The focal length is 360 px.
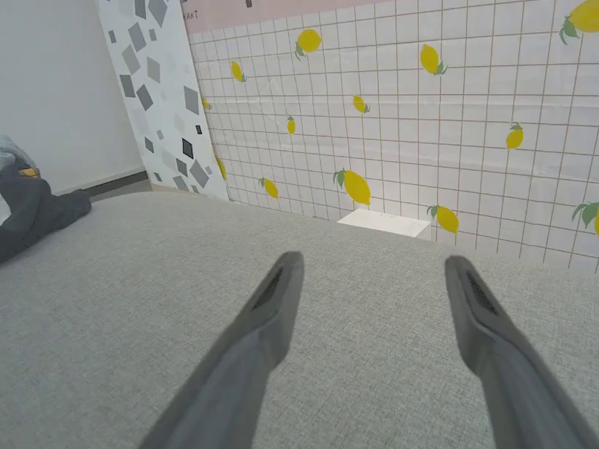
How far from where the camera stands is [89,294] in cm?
30.1

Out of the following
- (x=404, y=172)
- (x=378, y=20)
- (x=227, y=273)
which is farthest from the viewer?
(x=404, y=172)

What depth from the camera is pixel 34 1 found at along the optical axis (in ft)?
5.517

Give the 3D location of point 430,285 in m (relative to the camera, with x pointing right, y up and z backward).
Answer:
(0.092, -0.044, -0.244)

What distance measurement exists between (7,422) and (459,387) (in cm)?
22.5

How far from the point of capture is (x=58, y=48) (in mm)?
1782

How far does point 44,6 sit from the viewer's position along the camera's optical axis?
5.607 ft

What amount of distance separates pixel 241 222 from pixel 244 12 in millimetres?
807

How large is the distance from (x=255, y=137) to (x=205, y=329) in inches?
38.98

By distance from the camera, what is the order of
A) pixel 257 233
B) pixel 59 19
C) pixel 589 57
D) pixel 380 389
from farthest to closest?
pixel 59 19 > pixel 589 57 > pixel 257 233 > pixel 380 389

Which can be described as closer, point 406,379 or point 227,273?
point 406,379

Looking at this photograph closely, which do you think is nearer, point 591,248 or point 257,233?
point 257,233

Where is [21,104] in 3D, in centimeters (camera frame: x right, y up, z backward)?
(-120.8, 52.5, -174.6)

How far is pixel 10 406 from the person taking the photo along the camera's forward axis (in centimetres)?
20.6

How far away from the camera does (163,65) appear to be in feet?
4.340

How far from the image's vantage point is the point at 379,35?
0.764 m

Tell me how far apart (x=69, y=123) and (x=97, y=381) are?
6.634 feet

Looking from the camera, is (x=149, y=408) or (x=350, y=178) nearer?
(x=149, y=408)

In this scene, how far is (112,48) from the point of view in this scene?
1.502 m

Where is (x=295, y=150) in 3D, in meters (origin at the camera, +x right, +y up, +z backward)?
(-0.010, 0.216, -1.070)

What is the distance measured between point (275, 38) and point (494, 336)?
1.024 m

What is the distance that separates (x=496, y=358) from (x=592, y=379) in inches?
5.53

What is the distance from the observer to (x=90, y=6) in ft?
5.911
